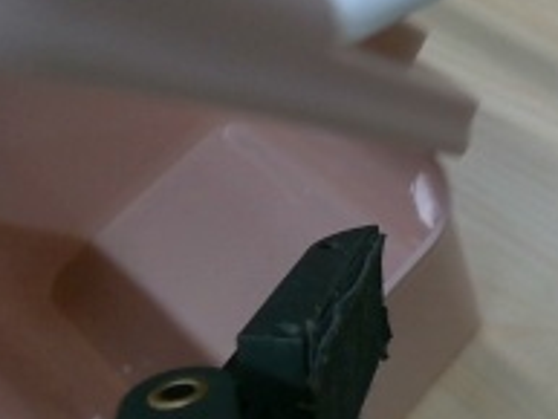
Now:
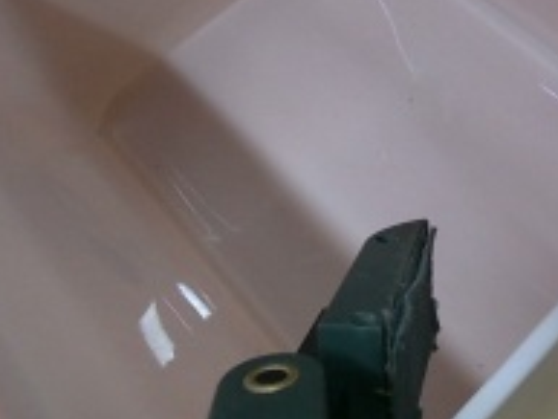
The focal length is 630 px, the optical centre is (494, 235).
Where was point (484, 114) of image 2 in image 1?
hidden
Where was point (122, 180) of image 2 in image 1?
[69, 334]
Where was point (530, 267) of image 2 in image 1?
hidden
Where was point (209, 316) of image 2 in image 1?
out of view
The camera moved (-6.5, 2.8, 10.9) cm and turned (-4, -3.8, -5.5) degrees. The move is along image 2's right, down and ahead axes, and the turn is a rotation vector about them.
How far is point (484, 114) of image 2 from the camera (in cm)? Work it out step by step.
In image 1: hidden, so can't triangulate
Depth ≈ 23.0 cm
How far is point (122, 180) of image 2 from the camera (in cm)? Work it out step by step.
In image 1: (69, 334)
Lens distortion: small
Corrected for the turn = (69, 334) rotated by (4, 3.8, 5.5) degrees = (125, 249)
Parallax in y = 249 − 180 = 69 px
Pixels from centre = 249 − 235 = 14 px
Depth = (focal length × move down − pixels from centre × move ahead) ÷ parallax = (630 × 2.8 − 14 × 10.9) ÷ 69 = (1764 − 152.6) ÷ 69 = 1611.4 ÷ 69 = 23.4 cm
